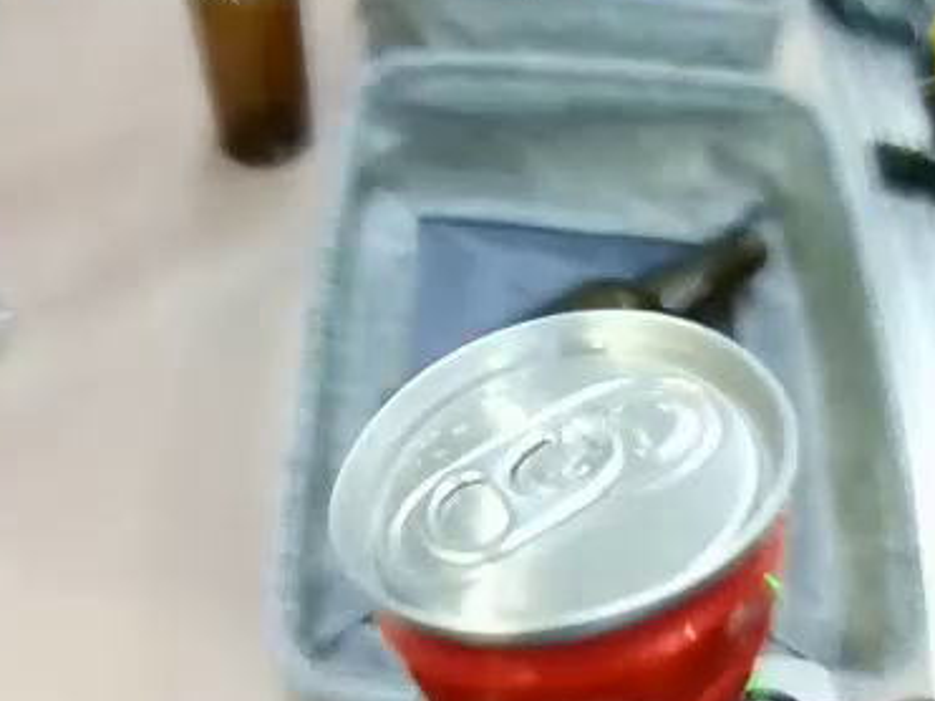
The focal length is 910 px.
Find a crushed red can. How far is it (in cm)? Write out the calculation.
Position in the image: (558, 508)
Endpoints: (398, 655), (794, 422)
Size in pixels = √((794 - 398)² + (655 - 422)²) = 459 px
Physical size ≈ 4.8 cm
Distance = focal length × physical size / size in pixels = 910 × 4.8 / 459 = 9.5 cm
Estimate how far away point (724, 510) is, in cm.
8.6
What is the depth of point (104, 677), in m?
0.341
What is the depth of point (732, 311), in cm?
41.5
